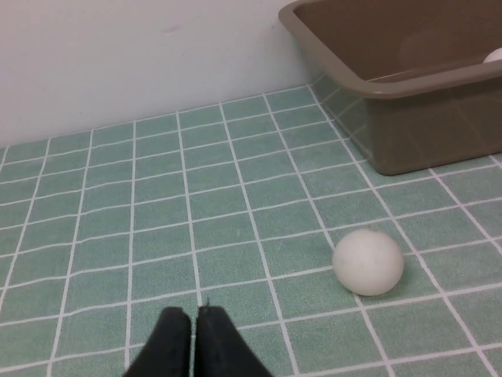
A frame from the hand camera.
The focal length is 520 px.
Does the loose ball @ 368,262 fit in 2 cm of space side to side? no
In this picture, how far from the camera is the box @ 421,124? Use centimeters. 36.8
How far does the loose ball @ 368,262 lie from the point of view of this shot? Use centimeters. 30.3
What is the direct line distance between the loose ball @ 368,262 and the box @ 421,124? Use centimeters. 12.6
